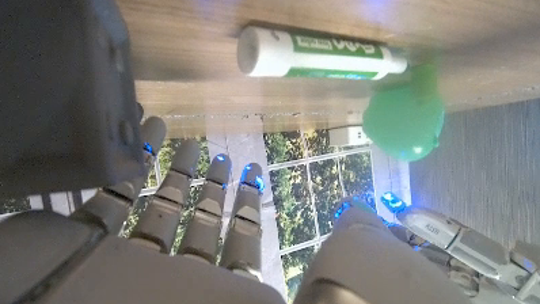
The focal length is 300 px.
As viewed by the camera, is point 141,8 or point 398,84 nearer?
point 141,8

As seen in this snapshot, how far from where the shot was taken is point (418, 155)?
1.081 ft

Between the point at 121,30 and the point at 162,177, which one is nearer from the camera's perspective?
the point at 121,30

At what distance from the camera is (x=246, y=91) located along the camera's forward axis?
255 millimetres

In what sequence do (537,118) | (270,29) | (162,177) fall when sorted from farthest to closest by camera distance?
(537,118) → (162,177) → (270,29)

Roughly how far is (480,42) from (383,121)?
129 millimetres

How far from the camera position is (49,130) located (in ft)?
0.21

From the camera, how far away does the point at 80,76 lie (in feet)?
0.22

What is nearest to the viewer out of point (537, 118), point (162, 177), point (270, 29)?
point (270, 29)

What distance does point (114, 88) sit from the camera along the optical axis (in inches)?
3.65

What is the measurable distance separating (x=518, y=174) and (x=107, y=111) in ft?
6.57

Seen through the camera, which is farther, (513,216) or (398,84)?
(513,216)

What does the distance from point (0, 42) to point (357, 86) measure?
0.27 meters

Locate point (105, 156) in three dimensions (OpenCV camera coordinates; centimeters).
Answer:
(-4.0, 0.1, 7.0)

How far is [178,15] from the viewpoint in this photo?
11.5cm

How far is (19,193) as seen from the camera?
0.06 m

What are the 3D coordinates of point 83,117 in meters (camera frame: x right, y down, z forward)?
(-0.043, -0.007, 0.068)

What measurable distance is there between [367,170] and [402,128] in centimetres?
65.4

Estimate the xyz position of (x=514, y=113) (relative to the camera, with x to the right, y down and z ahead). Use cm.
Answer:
(117.9, -16.1, 163.1)

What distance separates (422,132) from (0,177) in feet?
1.07

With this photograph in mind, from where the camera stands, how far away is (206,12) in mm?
116

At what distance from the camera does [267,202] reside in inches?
28.41
